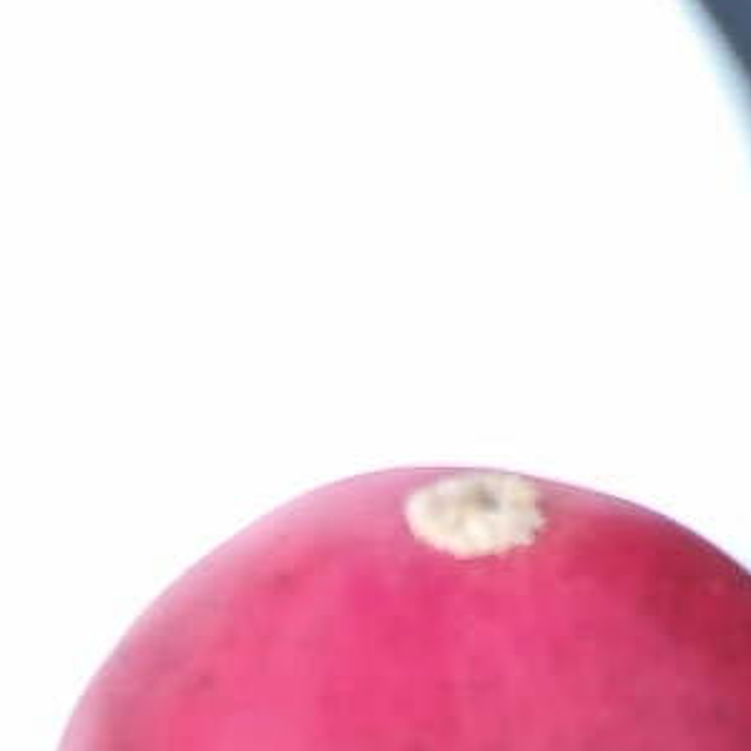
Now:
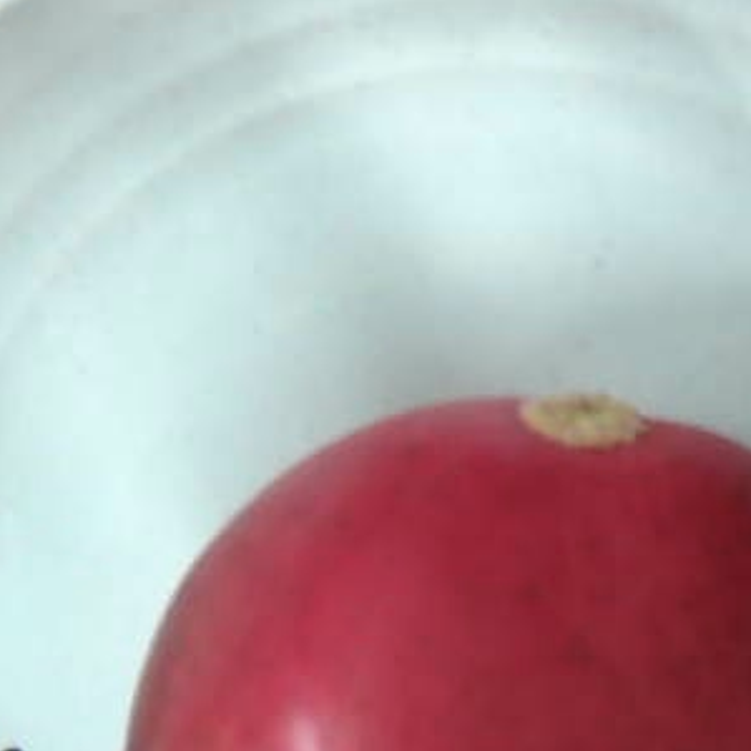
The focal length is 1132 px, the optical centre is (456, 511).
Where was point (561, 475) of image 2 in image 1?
moved
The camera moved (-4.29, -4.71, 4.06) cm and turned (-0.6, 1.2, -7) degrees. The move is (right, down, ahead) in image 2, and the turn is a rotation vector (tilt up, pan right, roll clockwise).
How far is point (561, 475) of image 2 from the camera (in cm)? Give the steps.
Match in image 1: it moved, so can't triangulate
Depth ~ 9.2 cm
